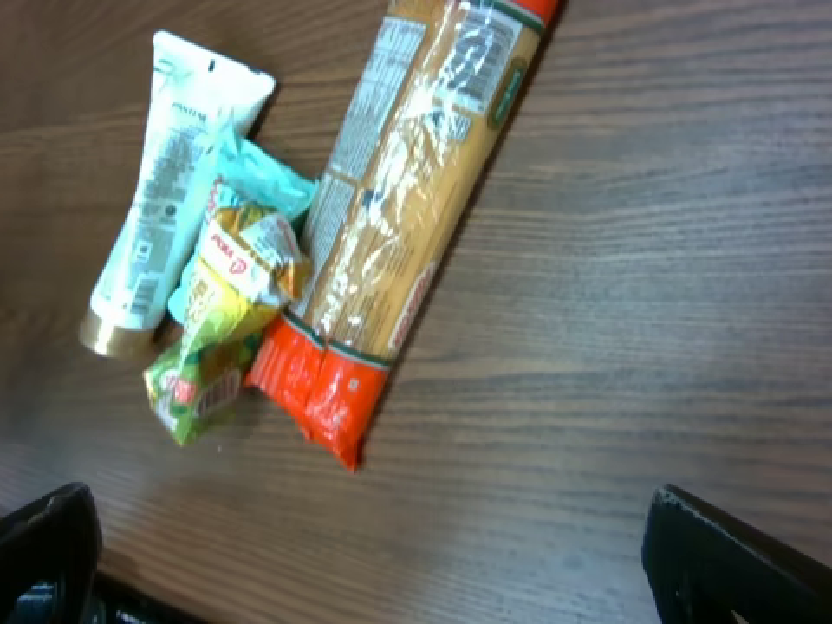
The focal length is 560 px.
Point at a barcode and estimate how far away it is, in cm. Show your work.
Location: (487, 33)
Edge pixels: (455, 48), (505, 68)
Apparent size = √((505 − 455)² + (68 − 48)²) = 54 px
Actual size ≈ 2.5 cm
Depth = focal length × actual size / apparent size = 560 × 2.5 / 54 = 25.9 cm
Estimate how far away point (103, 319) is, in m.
0.369
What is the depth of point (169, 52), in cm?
33.9
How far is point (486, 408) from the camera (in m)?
0.289
